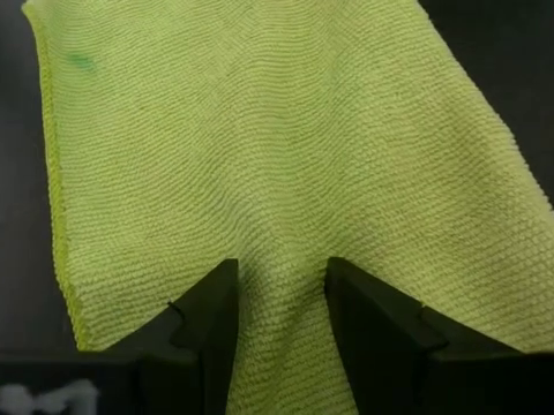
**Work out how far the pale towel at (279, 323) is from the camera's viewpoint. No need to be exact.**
Around 0.10 m.

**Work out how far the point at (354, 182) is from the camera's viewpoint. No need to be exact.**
Around 0.12 m.

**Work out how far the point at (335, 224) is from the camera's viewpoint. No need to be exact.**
Around 0.11 m.

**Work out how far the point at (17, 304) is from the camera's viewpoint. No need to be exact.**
Around 0.12 m.

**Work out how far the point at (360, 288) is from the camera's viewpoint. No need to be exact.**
Around 0.08 m.

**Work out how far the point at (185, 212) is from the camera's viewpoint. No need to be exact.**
Around 0.12 m.

